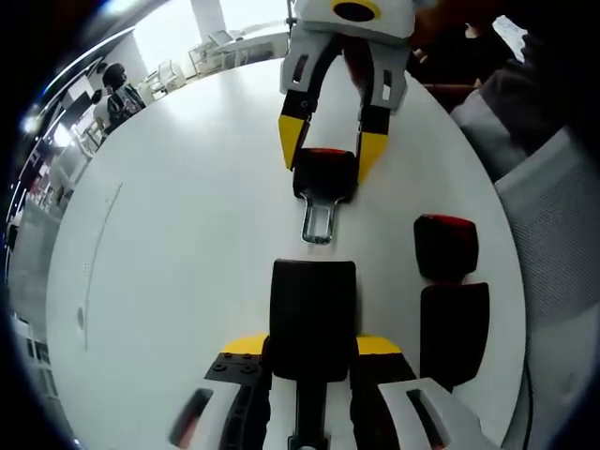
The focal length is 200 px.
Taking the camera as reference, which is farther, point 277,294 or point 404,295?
point 404,295

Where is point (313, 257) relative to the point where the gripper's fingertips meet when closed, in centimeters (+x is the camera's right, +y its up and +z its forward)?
(0.0, 4.5, 3.4)

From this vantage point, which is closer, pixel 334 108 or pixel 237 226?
pixel 237 226

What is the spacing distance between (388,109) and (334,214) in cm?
9.6

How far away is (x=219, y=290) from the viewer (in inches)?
5.63

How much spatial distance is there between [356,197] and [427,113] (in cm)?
21.8

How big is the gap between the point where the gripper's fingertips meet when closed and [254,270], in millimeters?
66

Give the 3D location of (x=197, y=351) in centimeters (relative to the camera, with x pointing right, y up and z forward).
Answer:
(-9.1, -9.1, 12.4)

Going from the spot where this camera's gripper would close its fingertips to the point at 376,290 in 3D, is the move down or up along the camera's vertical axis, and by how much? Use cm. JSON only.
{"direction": "up", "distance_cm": 2.1}

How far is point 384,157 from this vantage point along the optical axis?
0.184 m

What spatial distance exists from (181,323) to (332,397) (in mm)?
135

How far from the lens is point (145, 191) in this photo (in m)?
0.195

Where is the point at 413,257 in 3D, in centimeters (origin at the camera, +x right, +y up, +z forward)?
(8.4, -1.5, 14.4)

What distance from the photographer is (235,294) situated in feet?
0.464

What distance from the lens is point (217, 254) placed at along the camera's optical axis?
0.155 m

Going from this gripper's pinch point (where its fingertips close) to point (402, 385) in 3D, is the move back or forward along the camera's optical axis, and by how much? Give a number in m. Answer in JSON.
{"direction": "back", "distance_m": 0.062}

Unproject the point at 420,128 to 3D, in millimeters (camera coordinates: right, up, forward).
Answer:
(149, 147, 205)

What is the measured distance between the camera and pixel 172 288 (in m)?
0.145

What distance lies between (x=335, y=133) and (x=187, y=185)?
17.8 centimetres

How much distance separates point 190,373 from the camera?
0.379 ft

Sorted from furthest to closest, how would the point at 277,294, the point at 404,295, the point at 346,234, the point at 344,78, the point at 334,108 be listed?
the point at 344,78 > the point at 334,108 > the point at 346,234 > the point at 404,295 > the point at 277,294

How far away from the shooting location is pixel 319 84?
0.120 metres

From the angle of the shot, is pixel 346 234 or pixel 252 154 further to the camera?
pixel 252 154

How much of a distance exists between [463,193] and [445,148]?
7.2 centimetres

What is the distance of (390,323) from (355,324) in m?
0.026

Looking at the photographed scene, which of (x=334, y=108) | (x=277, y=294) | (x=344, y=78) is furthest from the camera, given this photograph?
(x=344, y=78)

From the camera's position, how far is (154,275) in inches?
5.92
